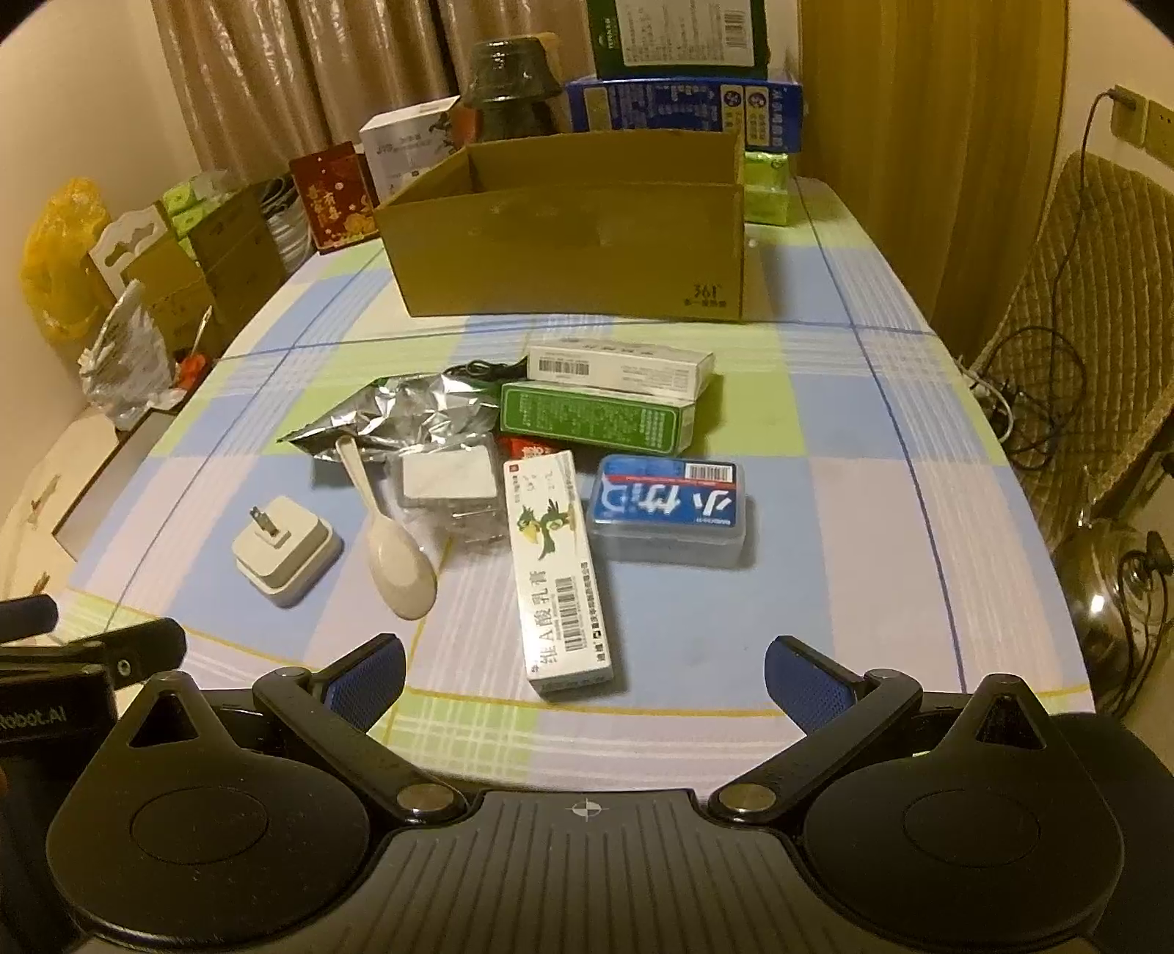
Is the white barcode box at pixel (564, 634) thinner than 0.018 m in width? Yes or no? No.
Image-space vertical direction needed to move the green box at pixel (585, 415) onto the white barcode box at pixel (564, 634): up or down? Down.
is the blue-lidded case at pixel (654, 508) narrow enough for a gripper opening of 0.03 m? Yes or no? No.
